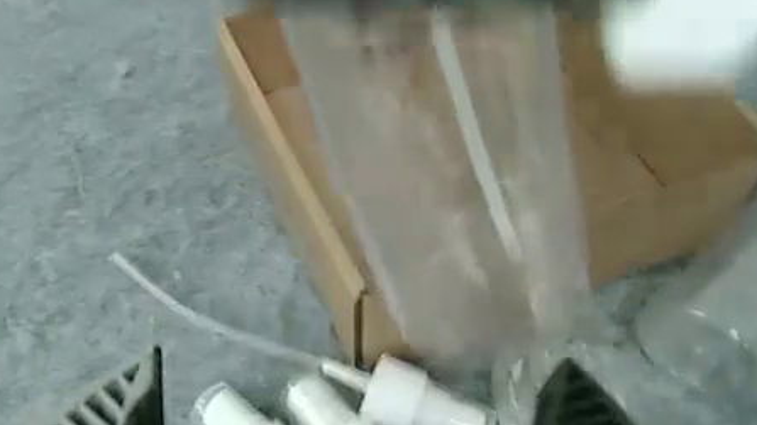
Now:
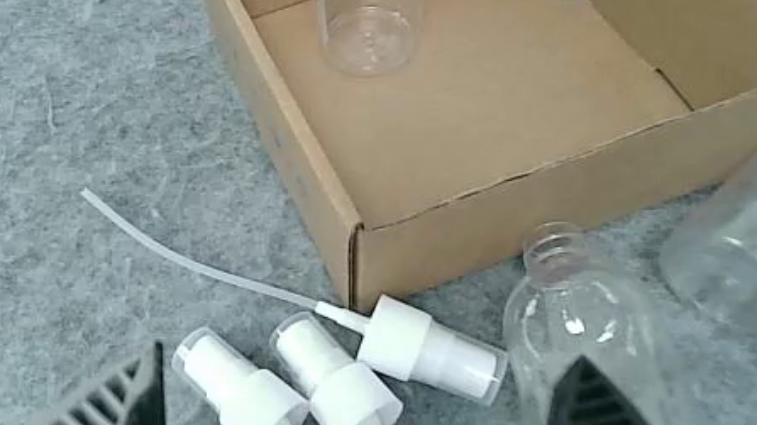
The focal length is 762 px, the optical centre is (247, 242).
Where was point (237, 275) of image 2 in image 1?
[252, 333]
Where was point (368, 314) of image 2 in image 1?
[370, 371]
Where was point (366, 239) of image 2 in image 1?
[370, 303]
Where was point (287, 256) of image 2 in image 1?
[297, 317]
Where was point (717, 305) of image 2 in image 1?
[686, 370]
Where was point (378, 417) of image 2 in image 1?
out of view
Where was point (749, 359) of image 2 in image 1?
[715, 420]
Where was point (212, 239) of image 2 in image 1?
[228, 300]
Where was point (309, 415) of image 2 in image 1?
out of view
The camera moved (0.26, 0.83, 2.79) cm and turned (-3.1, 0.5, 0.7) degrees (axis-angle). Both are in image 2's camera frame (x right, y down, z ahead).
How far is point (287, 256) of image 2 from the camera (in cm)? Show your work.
Match in image 1: (297, 317)
Lens distortion: small
Corrected for the turn = (297, 317) rotated by (3.1, -0.5, -0.7) degrees = (291, 275)
Shift in y = 275 - 256 = 19 px
Pixels from centre = 275 - 242 = 33 px
Depth = (focal length * move down - pixels from centre * move ahead) / shift = (762 * 0.83 - 33 * 2.79) / 19 = (632.46 - 92.07) / 19 = 540.39 / 19 = 28.4 cm
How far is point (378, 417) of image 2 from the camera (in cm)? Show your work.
Match in image 1: out of view, so can't triangulate
Depth: about 21.9 cm
